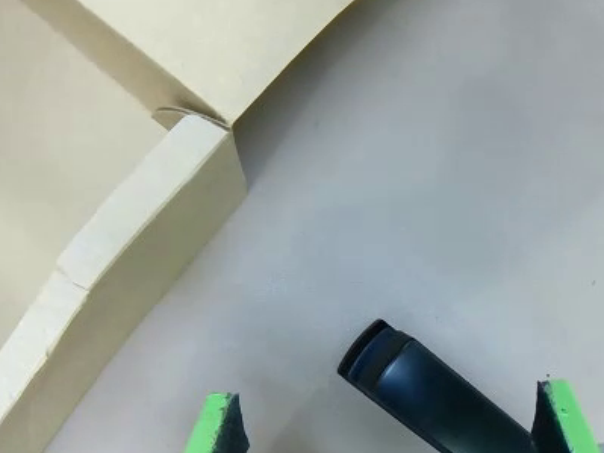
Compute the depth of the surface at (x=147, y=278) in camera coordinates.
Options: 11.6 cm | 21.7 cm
21.7 cm
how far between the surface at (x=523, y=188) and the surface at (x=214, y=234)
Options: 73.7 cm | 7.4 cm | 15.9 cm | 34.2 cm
15.9 cm
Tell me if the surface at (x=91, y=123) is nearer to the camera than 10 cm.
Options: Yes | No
No
